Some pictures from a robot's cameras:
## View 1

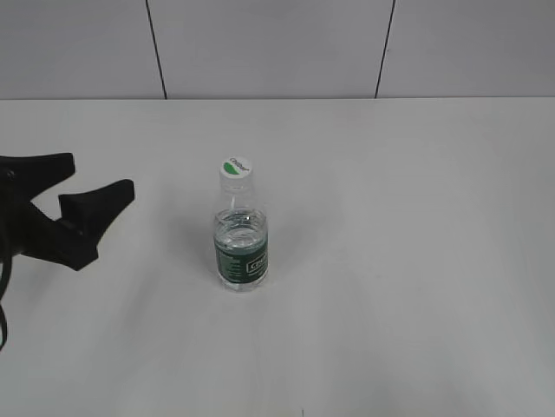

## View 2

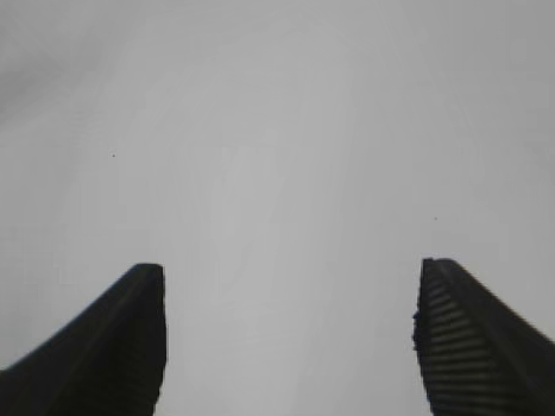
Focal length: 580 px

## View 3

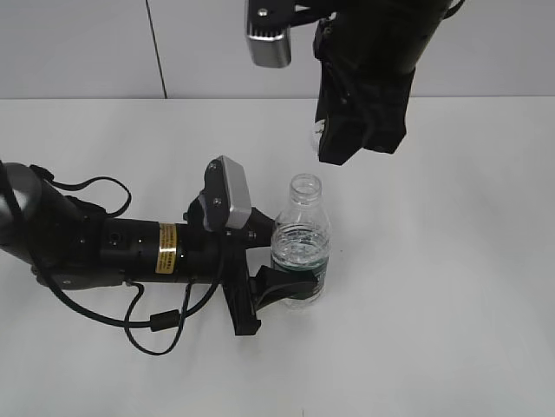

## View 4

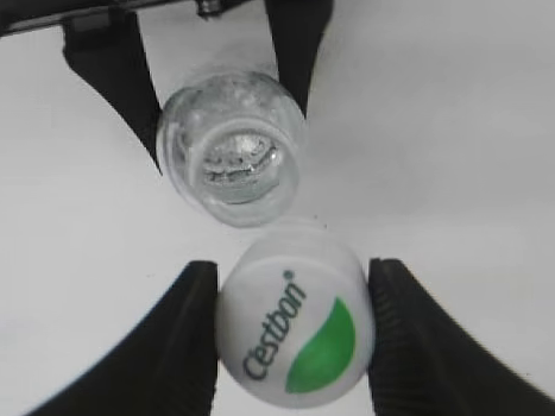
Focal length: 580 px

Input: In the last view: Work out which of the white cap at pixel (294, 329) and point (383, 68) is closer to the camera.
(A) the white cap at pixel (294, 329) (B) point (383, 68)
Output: (A)
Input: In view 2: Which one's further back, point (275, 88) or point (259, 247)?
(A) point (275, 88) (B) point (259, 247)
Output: (A)
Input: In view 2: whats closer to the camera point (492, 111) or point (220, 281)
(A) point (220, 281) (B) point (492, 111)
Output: (A)
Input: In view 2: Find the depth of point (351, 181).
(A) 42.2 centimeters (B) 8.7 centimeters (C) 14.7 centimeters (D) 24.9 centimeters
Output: (A)
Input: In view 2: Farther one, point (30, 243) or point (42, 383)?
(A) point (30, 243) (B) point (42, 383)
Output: (A)
